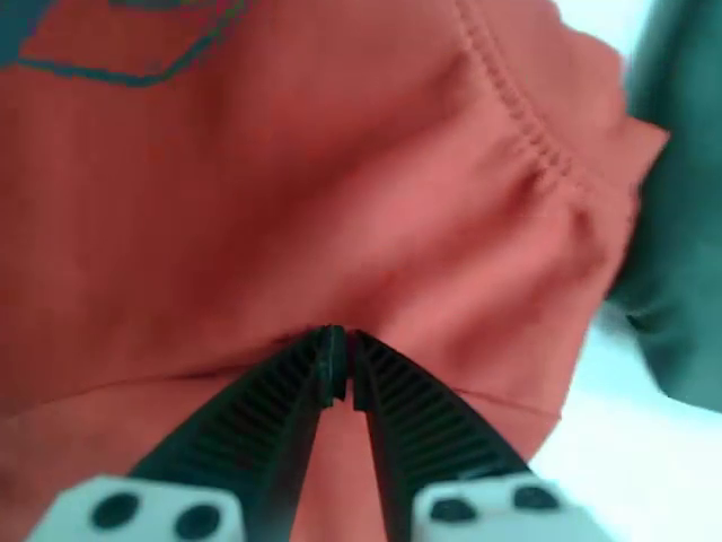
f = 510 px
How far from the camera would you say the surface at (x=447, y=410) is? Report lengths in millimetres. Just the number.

101

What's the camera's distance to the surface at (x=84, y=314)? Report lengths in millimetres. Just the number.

136

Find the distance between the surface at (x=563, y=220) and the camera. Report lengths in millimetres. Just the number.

137

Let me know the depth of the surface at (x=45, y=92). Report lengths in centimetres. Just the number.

13.2

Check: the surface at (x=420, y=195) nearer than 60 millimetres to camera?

No

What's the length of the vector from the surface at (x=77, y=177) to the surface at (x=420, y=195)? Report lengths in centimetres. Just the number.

8.9

